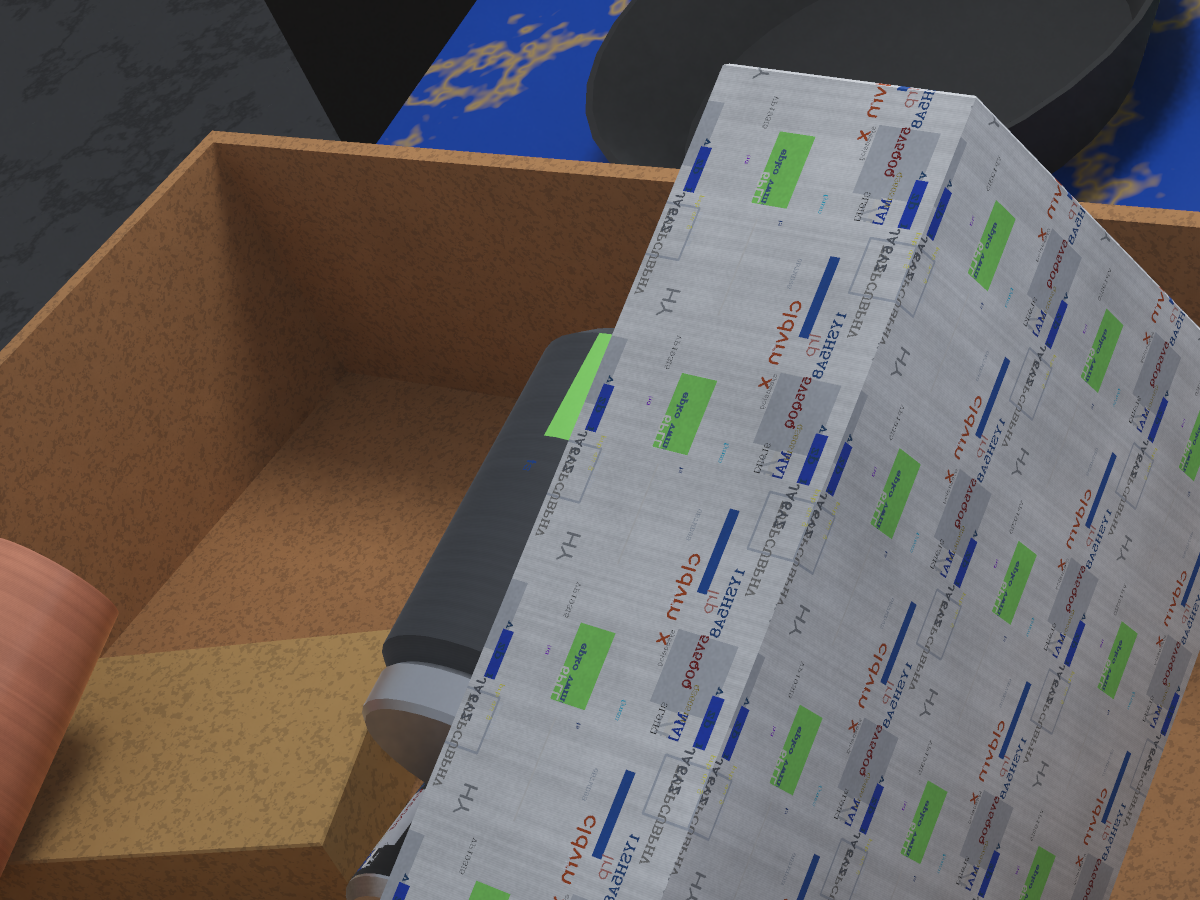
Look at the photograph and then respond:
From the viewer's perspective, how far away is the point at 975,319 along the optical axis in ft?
1.775

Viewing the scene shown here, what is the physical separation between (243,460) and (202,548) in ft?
0.129

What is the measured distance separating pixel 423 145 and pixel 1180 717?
527 mm

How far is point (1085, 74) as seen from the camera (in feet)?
3.195

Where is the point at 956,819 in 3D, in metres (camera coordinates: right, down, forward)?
(0.075, 0.077, 0.573)

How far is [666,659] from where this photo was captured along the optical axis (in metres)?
0.518

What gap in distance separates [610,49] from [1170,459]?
1.794 feet

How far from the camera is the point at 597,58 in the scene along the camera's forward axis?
3.655 feet

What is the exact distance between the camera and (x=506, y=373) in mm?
1026

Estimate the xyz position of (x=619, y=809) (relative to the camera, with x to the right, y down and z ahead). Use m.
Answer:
(0.004, 0.067, 0.511)

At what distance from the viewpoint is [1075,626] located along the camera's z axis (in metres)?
0.595

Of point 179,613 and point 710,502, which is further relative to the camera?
point 179,613

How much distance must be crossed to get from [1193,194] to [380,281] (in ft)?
0.984

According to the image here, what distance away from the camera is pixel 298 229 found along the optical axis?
40.73 inches

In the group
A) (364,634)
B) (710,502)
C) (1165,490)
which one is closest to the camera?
(710,502)

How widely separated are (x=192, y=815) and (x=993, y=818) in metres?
0.362

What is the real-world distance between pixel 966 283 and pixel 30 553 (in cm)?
43.2

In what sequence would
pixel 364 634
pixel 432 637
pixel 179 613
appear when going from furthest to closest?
pixel 179 613 > pixel 364 634 > pixel 432 637

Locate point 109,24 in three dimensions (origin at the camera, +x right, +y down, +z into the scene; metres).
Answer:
(-0.653, -0.566, 3.645)

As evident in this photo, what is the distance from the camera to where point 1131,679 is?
0.619 metres

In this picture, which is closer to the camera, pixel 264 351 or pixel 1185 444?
pixel 1185 444

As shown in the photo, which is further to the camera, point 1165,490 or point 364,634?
point 364,634

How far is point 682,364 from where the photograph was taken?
1.779ft
